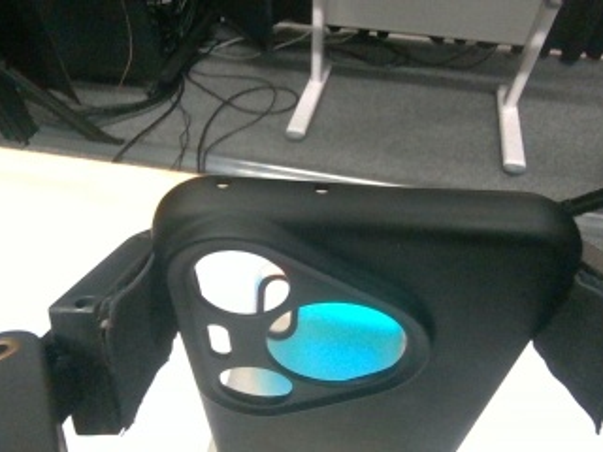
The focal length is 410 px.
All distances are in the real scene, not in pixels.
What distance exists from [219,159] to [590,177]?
1239 millimetres

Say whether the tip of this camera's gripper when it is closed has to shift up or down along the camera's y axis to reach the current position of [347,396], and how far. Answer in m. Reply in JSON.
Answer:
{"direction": "down", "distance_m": 0.031}

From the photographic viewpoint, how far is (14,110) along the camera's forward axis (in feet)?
4.528

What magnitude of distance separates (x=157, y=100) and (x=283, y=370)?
1692mm

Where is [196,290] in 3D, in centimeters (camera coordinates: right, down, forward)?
(-2.0, 1.2, 7.8)

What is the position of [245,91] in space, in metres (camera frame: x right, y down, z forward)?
(-0.224, -0.546, 1.658)

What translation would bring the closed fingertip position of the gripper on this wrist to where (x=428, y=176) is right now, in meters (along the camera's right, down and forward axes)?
(0.409, -0.171, 1.231)

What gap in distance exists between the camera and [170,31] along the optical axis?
157.8 cm

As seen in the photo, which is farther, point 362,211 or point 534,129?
point 534,129

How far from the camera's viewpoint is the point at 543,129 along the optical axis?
1.495 m

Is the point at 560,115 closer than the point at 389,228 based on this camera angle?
No

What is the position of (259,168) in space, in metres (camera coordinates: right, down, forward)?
(-0.141, -0.192, 1.369)

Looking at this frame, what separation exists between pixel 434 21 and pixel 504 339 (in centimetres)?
157.1

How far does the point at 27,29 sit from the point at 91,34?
18.9 cm

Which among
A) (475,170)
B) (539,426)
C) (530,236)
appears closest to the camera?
(530,236)

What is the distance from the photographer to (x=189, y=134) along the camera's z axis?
4.879 ft

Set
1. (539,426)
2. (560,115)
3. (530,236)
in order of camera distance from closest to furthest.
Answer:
(530,236) → (539,426) → (560,115)

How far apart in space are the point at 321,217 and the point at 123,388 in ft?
0.150

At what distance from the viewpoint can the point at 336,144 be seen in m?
1.448

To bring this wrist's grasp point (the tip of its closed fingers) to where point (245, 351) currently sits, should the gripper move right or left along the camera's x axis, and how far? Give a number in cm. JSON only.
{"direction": "left", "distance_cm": 2.2}

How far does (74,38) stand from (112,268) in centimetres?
161.1

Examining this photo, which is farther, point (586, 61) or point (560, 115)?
point (586, 61)

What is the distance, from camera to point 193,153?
1.423 meters

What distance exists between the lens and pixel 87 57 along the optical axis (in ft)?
4.655

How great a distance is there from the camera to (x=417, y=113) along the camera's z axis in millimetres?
1556

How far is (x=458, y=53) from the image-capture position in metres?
1.847

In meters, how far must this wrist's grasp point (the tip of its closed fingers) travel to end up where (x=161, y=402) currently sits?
0.217
